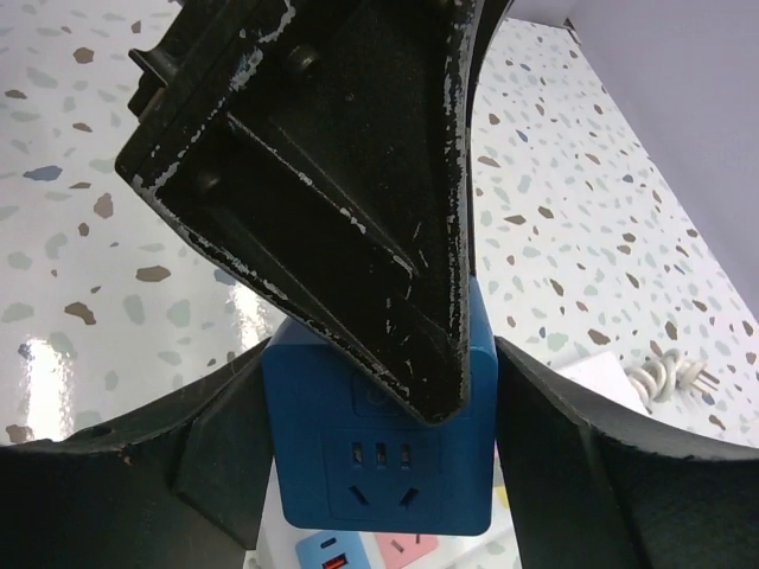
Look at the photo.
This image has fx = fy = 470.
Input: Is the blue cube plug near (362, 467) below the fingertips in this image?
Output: Yes
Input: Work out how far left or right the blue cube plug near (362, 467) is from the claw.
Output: Left: 0.2 inches
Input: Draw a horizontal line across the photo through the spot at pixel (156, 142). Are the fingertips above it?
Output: No
